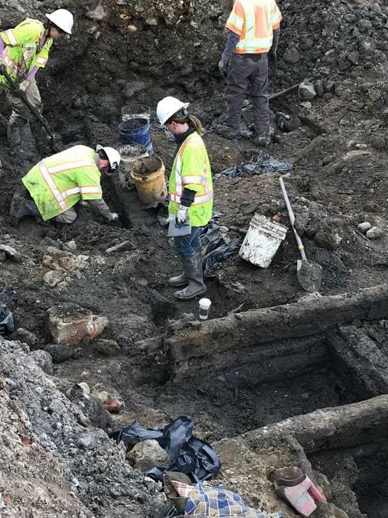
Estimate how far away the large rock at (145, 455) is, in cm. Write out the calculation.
Opposite edges: (126, 455), (168, 455)
Actual span ≈ 24.4 cm
Span in pixels = 168 − 126 = 42 px
Focal length ≈ 730 px
Distance = focal length × actual span ÷ span in pixels = 730 × 24.4 ÷ 42 = 424.1 cm
